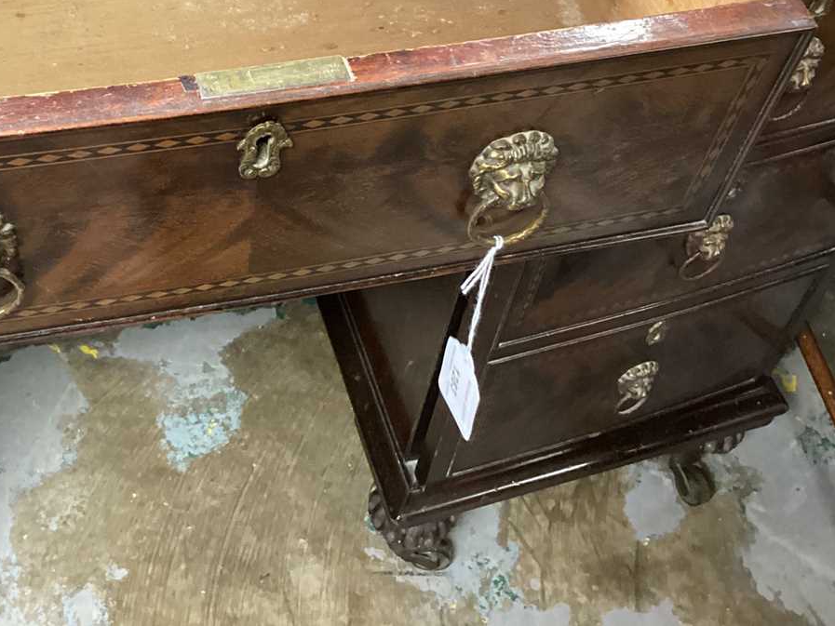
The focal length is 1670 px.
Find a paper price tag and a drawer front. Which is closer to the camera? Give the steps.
Paper price tag: at (459, 385), depth: about 104.8 cm
Drawer front: at (188, 210), depth: about 77.2 cm
Depths: 77.2 < 104.8
Answer: drawer front
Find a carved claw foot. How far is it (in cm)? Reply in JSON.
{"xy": [413, 537], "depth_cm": 124.4}
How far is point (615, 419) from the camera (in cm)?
124.1
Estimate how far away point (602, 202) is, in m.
0.84
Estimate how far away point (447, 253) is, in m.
0.84
